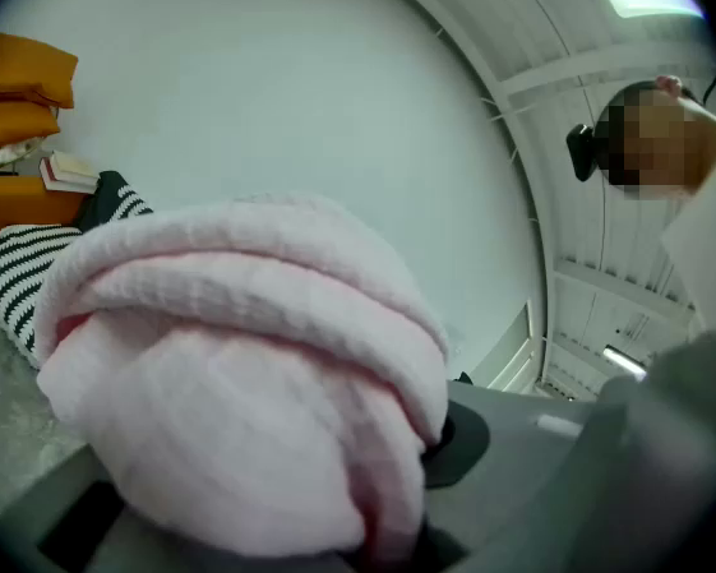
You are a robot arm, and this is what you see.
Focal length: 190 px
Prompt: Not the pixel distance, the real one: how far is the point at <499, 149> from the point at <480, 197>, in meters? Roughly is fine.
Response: 0.5 m or so.

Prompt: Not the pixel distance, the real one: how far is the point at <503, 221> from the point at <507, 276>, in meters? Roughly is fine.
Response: 0.6 m or so.

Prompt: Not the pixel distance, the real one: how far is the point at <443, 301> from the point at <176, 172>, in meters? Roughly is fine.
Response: 1.8 m or so.

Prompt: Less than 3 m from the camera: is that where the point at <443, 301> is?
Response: Yes.

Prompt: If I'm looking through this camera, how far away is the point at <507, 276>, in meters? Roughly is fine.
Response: The depth is 1.7 m.

